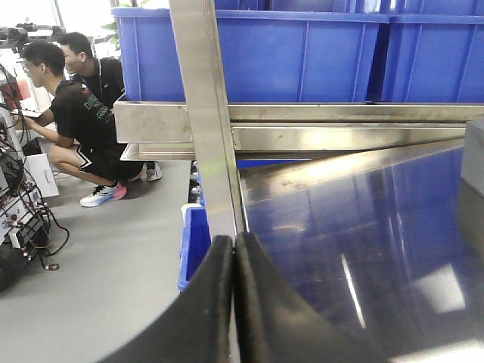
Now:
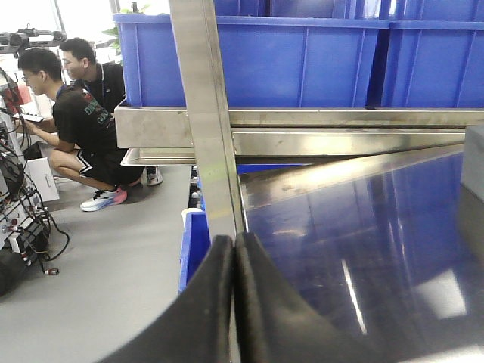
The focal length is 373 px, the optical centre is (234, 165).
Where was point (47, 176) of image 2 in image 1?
[46, 172]
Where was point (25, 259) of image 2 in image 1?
[25, 254]
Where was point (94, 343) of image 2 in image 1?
[94, 338]
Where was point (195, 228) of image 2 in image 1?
[195, 223]
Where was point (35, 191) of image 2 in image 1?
[35, 187]
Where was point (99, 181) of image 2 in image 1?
[99, 177]
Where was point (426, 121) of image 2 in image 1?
[426, 116]
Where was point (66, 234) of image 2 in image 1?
[66, 229]
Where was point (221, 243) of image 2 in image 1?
on the gripper
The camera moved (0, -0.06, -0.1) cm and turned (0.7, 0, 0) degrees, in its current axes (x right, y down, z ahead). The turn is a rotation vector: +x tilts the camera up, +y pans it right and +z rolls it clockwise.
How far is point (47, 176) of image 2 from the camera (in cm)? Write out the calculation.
In image 1: (46, 172)
Lens distortion: small
Corrected for the turn = (46, 172) rotated by (-0.7, 0, 0) degrees = (46, 177)
Shift in x = 46 - 47 = -1 px, too small to triangulate
Depth: about 254.6 cm
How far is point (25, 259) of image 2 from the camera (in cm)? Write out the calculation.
In image 1: (25, 254)
Lens distortion: small
Corrected for the turn = (25, 254) rotated by (-0.7, 0, 0) degrees = (24, 259)
Shift in x = 24 - 25 = -1 px, too small to triangulate
Depth: about 185.2 cm
